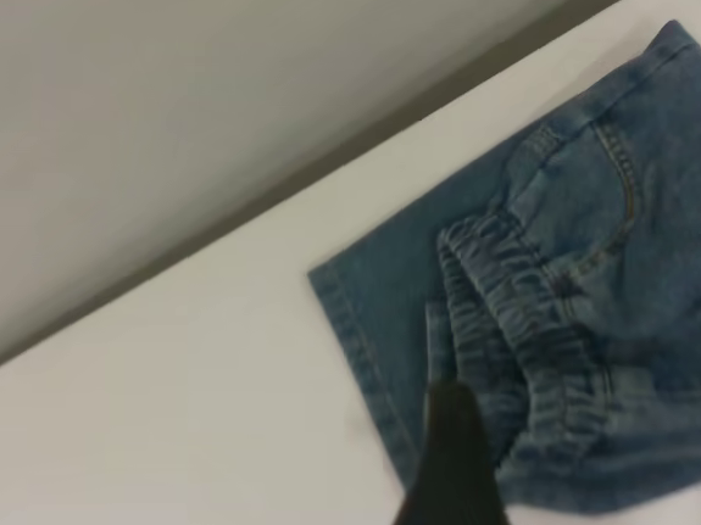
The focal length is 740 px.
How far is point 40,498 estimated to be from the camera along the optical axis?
0.478 m

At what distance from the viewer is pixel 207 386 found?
1.531ft

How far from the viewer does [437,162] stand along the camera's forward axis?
45.4 cm

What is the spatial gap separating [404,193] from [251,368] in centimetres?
14.3

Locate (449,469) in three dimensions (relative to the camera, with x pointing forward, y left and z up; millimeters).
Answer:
(97, -13, -27)

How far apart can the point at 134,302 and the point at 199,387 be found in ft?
0.260

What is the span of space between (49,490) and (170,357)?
0.368ft

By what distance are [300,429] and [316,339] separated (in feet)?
0.177

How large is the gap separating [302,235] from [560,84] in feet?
0.590

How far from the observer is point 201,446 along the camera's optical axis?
456 mm

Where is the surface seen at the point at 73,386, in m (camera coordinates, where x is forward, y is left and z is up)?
(0.496, 0.182, -0.082)

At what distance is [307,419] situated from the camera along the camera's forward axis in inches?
17.32

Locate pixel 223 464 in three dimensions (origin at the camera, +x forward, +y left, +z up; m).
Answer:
(0.449, 0.076, -0.121)

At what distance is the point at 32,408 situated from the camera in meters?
0.501

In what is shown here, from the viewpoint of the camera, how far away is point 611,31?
442 millimetres

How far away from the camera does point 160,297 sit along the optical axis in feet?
1.630

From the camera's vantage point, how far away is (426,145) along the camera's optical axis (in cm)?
45.9

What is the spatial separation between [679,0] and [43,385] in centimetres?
46.4
